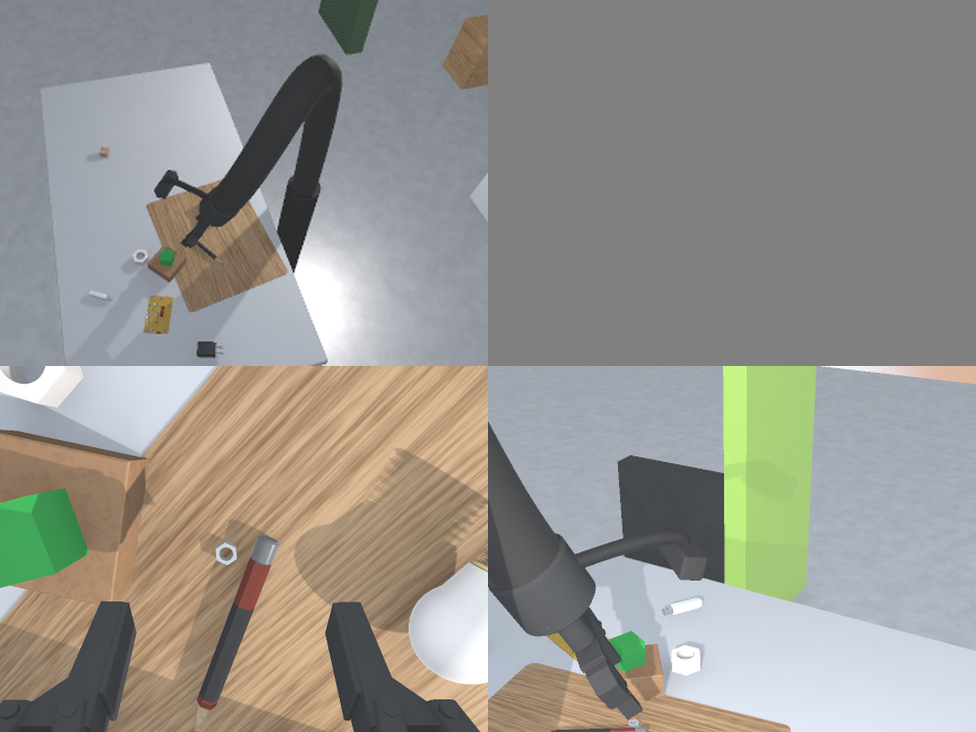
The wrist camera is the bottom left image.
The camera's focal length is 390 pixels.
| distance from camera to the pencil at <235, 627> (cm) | 18.9 |
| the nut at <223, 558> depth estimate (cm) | 18.8 |
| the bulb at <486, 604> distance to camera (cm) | 15.4 |
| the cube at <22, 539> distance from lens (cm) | 13.3 |
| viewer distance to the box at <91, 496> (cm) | 15.7 |
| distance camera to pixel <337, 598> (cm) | 19.3 |
